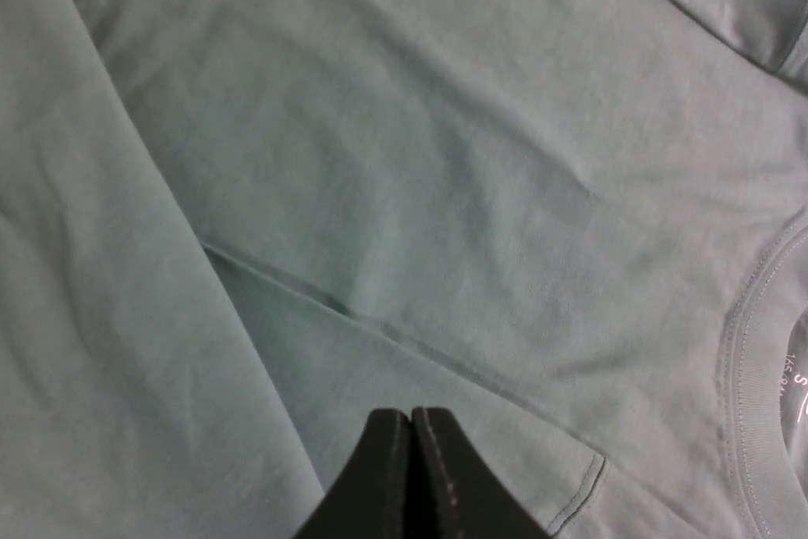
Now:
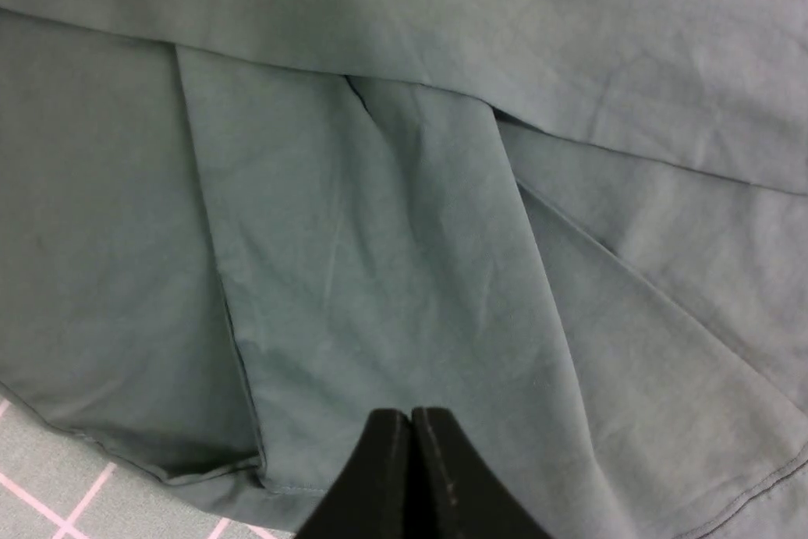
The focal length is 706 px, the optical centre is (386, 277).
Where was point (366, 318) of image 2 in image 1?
[53, 463]
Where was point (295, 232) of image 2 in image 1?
out of view
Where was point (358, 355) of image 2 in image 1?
[51, 511]
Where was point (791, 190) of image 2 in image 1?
[525, 197]
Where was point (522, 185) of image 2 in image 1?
[219, 254]
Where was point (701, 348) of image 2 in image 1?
[460, 396]
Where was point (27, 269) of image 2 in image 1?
out of view
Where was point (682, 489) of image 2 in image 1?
out of view
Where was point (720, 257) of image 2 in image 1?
[463, 288]
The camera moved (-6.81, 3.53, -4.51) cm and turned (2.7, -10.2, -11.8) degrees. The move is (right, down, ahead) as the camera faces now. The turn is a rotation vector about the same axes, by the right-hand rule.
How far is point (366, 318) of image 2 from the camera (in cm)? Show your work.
Match in image 1: (53, 463)
Lens distortion: small
Corrected for the turn = (53, 463) rotated by (-2.7, 10.2, 11.8) degrees = (161, 429)
Disparity in x = 161 - 366 = -205 px
Pixels from centre = 161 - 386 = -225 px
Depth = (focal length · move right - pixels from centre · move ahead) / disparity = (706 · (-6.81) - (-225) · (-4.51)) / (-205) = (-4807.86 - 1014.75) / (-205) = -5822.61 / (-205) = 28.4 cm
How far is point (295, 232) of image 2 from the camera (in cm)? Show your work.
Match in image 1: out of view, so can't triangulate
Depth by eye ≈ 29.0 cm
